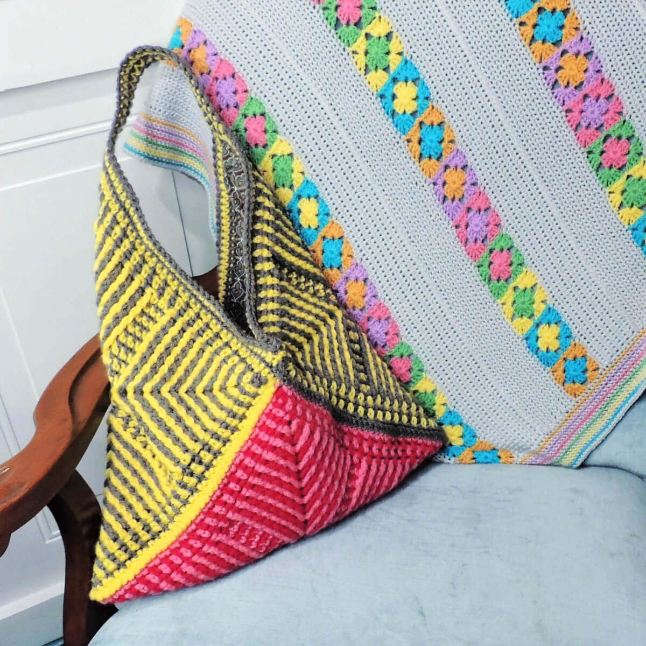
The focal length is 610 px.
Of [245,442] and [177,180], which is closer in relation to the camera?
[245,442]

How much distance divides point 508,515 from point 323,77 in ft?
1.93

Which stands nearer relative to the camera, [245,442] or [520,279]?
[245,442]

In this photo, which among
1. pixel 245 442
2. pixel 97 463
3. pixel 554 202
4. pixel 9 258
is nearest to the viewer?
pixel 245 442

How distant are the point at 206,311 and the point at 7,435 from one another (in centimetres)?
54

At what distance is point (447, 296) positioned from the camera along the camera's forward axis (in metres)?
0.79

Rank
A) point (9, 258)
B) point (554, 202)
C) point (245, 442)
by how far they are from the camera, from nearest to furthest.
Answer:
point (245, 442), point (554, 202), point (9, 258)

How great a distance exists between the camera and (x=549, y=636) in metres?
0.62

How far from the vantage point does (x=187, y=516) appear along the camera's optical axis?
2.13 ft

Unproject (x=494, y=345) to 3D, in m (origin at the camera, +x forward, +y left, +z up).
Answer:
(0.81, -0.23, -0.03)

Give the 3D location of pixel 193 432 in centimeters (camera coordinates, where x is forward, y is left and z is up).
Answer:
(65, 14, -12)

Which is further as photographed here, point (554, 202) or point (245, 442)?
point (554, 202)

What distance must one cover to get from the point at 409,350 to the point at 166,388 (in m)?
0.33

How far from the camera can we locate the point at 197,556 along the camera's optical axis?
66cm

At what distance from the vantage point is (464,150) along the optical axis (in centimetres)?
75

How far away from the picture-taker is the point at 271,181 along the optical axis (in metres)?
0.77

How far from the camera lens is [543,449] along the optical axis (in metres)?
0.85

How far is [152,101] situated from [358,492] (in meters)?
0.58

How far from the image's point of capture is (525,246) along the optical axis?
783 millimetres

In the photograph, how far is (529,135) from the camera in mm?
750

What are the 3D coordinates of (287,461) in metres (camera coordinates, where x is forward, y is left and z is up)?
(0.66, 0.04, -0.15)

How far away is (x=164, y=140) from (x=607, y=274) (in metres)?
0.62

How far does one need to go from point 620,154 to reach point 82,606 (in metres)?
0.86
